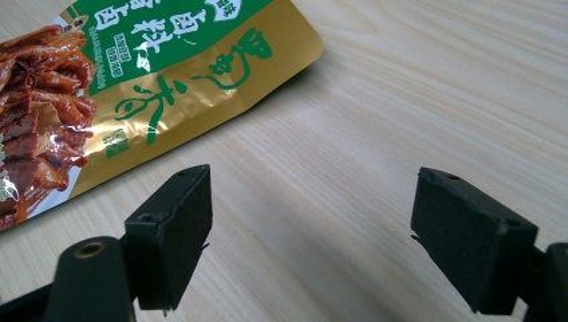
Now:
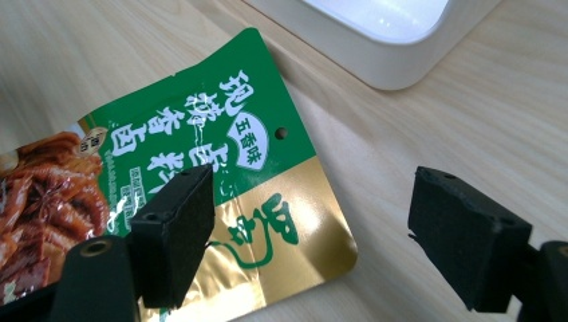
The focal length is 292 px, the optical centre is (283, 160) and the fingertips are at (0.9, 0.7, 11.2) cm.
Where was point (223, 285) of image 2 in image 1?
[208, 104]
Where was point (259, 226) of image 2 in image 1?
[236, 56]
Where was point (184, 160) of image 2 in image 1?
[165, 24]
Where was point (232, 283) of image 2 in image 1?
[215, 102]
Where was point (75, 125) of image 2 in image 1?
[58, 18]
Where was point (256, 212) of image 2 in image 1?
[233, 48]
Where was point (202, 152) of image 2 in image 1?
[183, 18]
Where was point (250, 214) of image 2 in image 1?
[228, 50]
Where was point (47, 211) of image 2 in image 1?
[32, 79]
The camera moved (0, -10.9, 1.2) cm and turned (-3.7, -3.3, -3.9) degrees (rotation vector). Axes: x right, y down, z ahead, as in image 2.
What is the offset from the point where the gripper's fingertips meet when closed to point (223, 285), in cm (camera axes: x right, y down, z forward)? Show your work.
Same point in image 1: (208, 104)
Lens distortion: small
Corrected for the turn = (208, 104) rotated by (3.7, 3.3, 3.9) degrees = (229, 81)
Parallax in y = 81 - 285 = -204 px
Pixels from centre = 81 - 160 = -79 px
Depth = (focal length × move down - pixels from centre × move ahead) / parallax = (292 × (-10.9) - (-79) × 1.2) / (-204) = (-3182.8 - (-94.8)) / (-204) = -3088 / (-204) = 15.1 cm
Right of the camera = (x - centre x) × depth / focal length = (223 - 283) × 15.1 / 292 = -3.1 cm
Down from the camera = (y - centre y) × depth / focal length = (285 - 160) × 15.1 / 292 = 6.5 cm
Offset = (right, down, depth) - fingertips = (-3.1, 6.5, 15.1) - (0.9, 0.7, 11.2) = (-4.0, 5.8, 3.9) cm
Between the fingers? no
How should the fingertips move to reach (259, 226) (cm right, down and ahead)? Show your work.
Same point in image 1: (236, 56)
Lens distortion: small
Corrected for the turn = (236, 56) rotated by (3.7, 3.3, 3.9) degrees = (260, 33)
Parallax in y = 33 - 226 = -193 px
Pixels from centre = 33 - 160 = -127 px
Depth = (focal length × move down - pixels from centre × move ahead) / parallax = (292 × (-10.9) - (-127) × 1.2) / (-193) = (-3182.8 - (-152.4)) / (-193) = -3030.4 / (-193) = 15.7 cm
Right of the camera = (x - centre x) × depth / focal length = (259 - 283) × 15.7 / 292 = -1.3 cm
Down from the camera = (y - centre y) × depth / focal length = (226 - 160) × 15.7 / 292 = 3.5 cm
Offset = (right, down, depth) - fingertips = (-1.3, 3.5, 15.7) - (0.9, 0.7, 11.2) = (-2.2, 2.8, 4.5) cm
Between the fingers? no
